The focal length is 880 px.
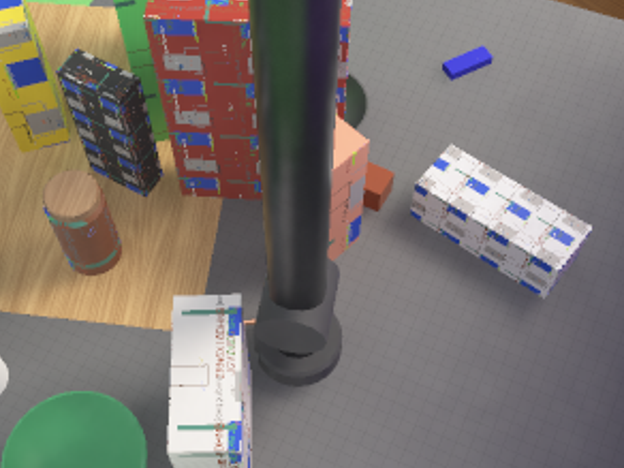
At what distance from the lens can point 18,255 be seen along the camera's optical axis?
1.070 m

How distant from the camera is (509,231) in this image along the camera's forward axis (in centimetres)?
101.3

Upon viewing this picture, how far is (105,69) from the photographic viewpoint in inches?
38.72

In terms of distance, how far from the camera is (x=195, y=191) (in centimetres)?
110.7

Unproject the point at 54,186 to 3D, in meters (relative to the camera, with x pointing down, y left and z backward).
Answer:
(-0.052, 0.285, -0.963)

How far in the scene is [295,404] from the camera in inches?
38.19

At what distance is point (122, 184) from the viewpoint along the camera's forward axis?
112.3cm

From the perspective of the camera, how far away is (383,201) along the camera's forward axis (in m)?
1.108

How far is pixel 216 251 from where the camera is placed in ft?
3.528

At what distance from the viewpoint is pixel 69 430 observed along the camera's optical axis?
0.943 metres
